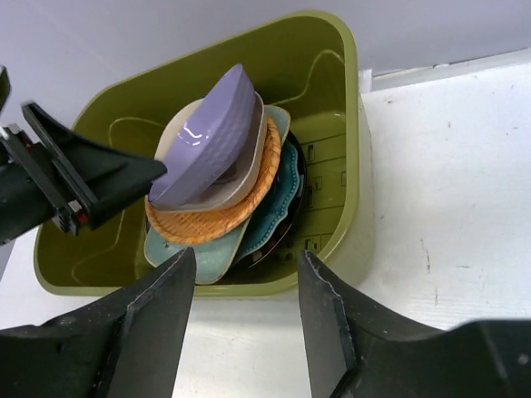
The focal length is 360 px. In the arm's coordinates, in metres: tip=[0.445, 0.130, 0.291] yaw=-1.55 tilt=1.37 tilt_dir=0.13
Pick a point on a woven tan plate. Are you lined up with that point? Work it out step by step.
Woven tan plate: pixel (181, 228)
Where the gripper would land if it went straight down: (379, 338)
Error right in the image ≈ -0.160 m
Error up in the image ≈ 0.103 m
Image right, in the arm's axes = (cos(yaw), sin(yaw)) = (cos(-1.55), sin(-1.55)) = (0.021, -1.000)
Image up, in the arm's axes = (-sin(yaw), cos(yaw)) = (1.000, 0.021)
Move = error right × image right + error up × image up = -0.160 × (0.021, -1.000) + 0.103 × (1.000, 0.021) = (0.100, 0.162) m
Goal = tip + move = (0.445, 0.130) + (0.100, 0.162) = (0.545, 0.292) m
Length of the move = √(0.100² + 0.162²) = 0.190 m
Lined up (within 0.02 m)? 0.190 ≥ 0.02, so no
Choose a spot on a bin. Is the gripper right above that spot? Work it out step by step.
Bin: pixel (299, 60)
Where the gripper would land if it went straight down: (379, 338)
Error right in the image ≈ -0.020 m
Error up in the image ≈ 0.279 m
Image right, in the arm's axes = (cos(yaw), sin(yaw)) = (cos(-1.55), sin(-1.55)) = (0.021, -1.000)
Image up, in the arm's axes = (-sin(yaw), cos(yaw)) = (1.000, 0.021)
Move = error right × image right + error up × image up = -0.020 × (0.021, -1.000) + 0.279 × (1.000, 0.021) = (0.279, 0.026) m
Goal = tip + move = (0.445, 0.130) + (0.279, 0.026) = (0.724, 0.156) m
Length of the move = √(0.279² + 0.026²) = 0.280 m
Lined up (within 0.02 m)? 0.280 ≥ 0.02, so no
